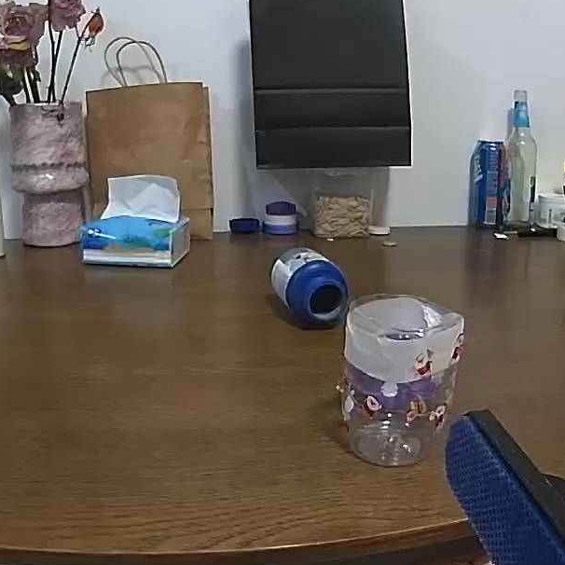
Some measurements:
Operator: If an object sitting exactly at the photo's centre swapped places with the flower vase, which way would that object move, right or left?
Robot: left
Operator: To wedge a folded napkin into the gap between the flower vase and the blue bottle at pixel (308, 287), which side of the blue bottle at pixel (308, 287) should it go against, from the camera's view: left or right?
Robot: left
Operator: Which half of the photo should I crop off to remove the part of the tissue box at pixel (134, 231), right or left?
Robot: left
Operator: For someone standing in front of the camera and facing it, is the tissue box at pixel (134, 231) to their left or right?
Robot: right
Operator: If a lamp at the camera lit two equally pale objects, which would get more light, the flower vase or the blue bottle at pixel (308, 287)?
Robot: the blue bottle
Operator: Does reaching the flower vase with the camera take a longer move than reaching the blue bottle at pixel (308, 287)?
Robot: yes
